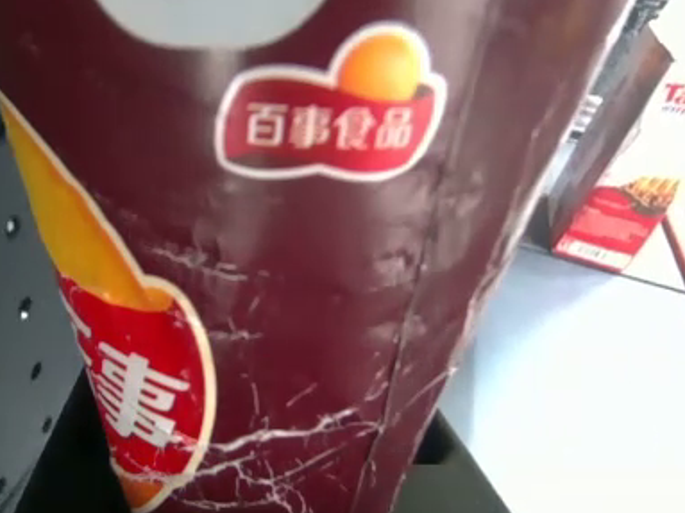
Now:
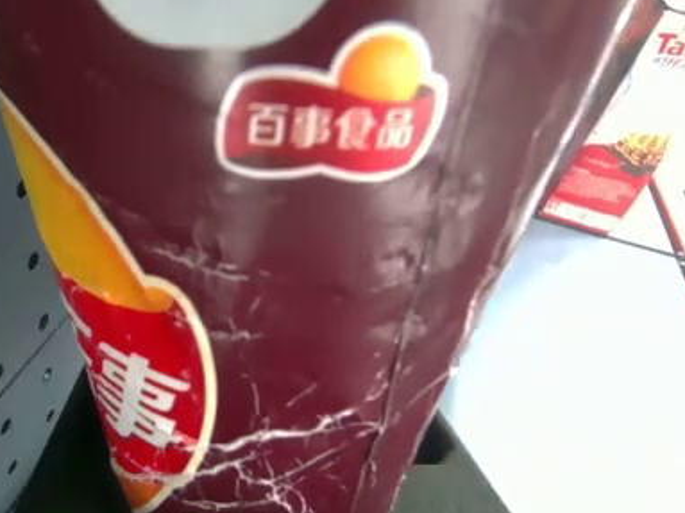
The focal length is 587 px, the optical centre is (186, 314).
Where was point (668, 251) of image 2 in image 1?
[680, 288]
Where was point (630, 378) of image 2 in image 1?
[639, 412]
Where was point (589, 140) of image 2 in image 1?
[600, 182]
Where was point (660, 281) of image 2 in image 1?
[672, 319]
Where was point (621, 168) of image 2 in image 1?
[632, 209]
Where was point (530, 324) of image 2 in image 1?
[540, 356]
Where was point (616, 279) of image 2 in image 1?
[627, 316]
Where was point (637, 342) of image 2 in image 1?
[647, 377]
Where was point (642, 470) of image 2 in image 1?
[649, 502]
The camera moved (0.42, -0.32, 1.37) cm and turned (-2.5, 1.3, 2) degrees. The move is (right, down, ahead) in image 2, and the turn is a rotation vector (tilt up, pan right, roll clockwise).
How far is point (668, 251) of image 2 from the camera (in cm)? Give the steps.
In image 1: (680, 288)
Lens distortion: too large to triangulate
Estimated depth ≈ 40.6 cm
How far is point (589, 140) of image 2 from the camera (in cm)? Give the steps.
In image 1: (600, 182)
Lens distortion: small
Corrected for the turn = (600, 182) rotated by (2.5, -1.3, -2) degrees = (580, 143)
Disparity in x = 580 − 589 = -9 px, too small to triangulate
Estimated depth ≈ 34.6 cm
